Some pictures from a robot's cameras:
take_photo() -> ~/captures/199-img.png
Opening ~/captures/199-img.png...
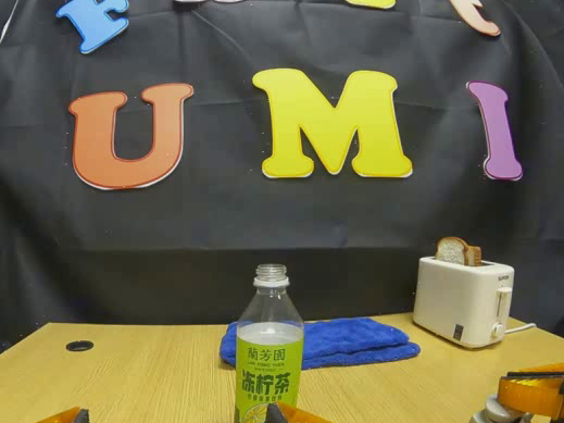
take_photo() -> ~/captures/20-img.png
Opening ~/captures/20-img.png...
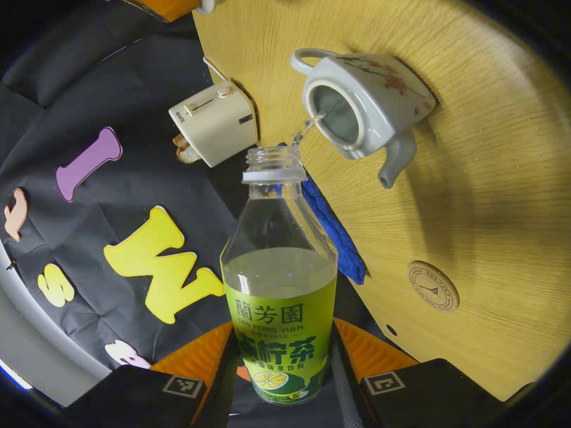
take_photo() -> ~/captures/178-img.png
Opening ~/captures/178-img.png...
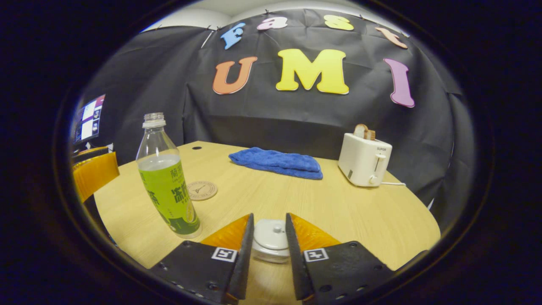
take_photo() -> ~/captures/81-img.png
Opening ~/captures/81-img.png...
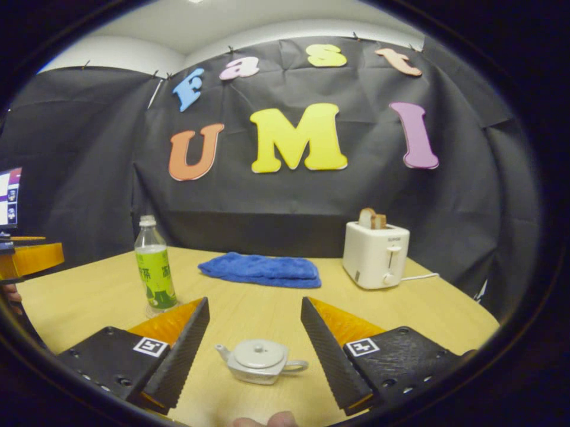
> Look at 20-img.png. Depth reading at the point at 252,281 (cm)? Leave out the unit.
8.2
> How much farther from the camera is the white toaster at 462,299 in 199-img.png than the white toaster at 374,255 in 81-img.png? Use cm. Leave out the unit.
13.4
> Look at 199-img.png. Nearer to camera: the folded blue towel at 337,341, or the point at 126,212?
folded blue towel at 337,341
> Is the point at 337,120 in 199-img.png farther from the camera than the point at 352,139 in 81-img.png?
Yes.
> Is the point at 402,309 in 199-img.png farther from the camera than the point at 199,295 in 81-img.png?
Yes.
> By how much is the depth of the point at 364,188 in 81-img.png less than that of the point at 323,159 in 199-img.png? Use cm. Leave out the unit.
11.9
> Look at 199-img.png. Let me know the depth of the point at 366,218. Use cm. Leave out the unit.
71.7
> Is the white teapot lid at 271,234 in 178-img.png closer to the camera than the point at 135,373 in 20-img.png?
No.
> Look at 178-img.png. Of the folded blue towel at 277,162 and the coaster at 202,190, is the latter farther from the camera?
No.
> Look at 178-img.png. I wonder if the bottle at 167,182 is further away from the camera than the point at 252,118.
No.
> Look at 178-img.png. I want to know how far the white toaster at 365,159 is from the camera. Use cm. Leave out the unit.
33.5
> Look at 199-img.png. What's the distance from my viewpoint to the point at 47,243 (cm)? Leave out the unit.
62.6
